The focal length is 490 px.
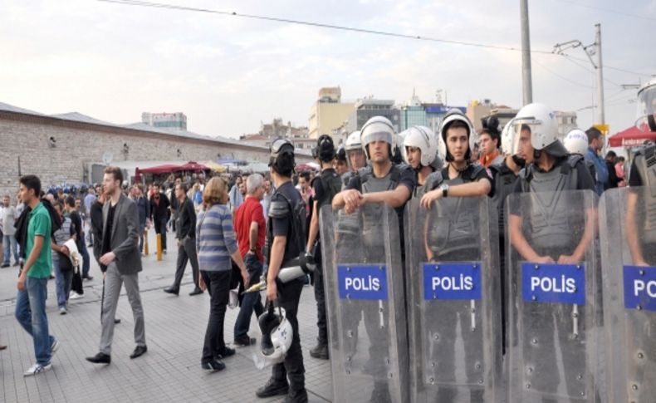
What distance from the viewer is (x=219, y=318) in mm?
4730

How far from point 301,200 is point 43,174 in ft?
106

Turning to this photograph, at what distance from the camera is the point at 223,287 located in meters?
4.93

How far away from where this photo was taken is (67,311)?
7551 mm

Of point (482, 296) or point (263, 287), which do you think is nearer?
point (482, 296)

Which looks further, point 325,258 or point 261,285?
point 261,285

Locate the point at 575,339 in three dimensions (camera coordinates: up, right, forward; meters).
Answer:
(-0.75, 1.34, 2.66)

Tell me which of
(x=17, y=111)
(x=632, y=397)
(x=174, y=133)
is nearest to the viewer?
(x=632, y=397)

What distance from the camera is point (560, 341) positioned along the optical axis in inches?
106

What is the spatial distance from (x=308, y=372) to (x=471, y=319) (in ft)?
7.37

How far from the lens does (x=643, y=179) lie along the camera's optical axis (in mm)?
2777

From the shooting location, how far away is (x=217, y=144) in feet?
179

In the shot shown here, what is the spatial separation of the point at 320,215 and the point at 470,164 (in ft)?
3.46

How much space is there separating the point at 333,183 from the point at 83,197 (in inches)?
933

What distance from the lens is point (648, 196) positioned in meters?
2.47

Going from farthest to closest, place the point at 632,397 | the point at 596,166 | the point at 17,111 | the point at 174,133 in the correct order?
1. the point at 174,133
2. the point at 17,111
3. the point at 596,166
4. the point at 632,397

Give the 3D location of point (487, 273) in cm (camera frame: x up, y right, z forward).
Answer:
(-42, 92, 285)

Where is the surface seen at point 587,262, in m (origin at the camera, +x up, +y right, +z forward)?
(-0.33, 1.39, 2.63)

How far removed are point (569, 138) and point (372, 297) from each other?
483 centimetres

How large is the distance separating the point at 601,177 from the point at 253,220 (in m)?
4.89

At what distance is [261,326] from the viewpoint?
3680mm

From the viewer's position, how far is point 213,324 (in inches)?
186

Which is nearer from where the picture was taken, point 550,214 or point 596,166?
point 550,214
